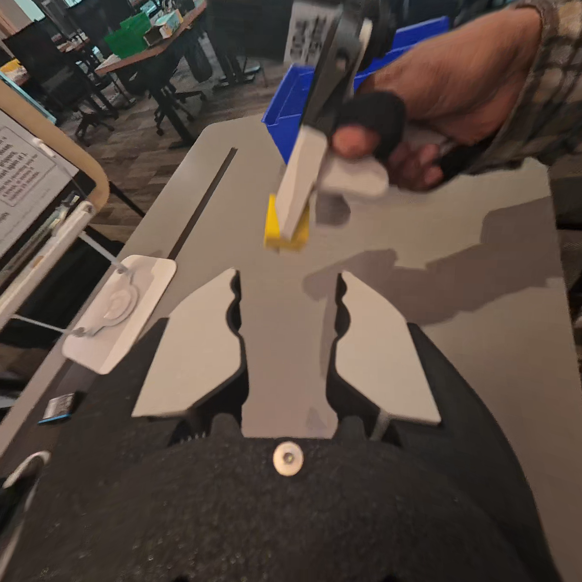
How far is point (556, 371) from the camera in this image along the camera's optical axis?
0.768 ft

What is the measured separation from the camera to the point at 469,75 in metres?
0.142

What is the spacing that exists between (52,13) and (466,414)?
16.918ft

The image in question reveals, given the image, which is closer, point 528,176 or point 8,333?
point 528,176

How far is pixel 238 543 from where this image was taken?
1.55 inches

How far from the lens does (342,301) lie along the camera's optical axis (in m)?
0.101

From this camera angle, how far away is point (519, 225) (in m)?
0.311

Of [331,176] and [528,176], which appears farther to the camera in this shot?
[528,176]

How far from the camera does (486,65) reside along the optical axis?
0.466 ft

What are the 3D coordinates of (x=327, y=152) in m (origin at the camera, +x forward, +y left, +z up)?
(0.138, -0.021, 0.078)

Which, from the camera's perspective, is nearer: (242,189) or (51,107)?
(242,189)

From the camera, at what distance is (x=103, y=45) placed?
7.283 feet

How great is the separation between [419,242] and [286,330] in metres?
0.224

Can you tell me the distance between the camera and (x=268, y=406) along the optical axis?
29.9cm

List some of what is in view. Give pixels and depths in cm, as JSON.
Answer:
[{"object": "grey table", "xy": [283, 362], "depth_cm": 32.1}]

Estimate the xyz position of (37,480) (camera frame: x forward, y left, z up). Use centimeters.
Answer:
(34.7, 36.1, -27.0)

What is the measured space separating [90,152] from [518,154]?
4417 millimetres

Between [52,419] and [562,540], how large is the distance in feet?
1.980
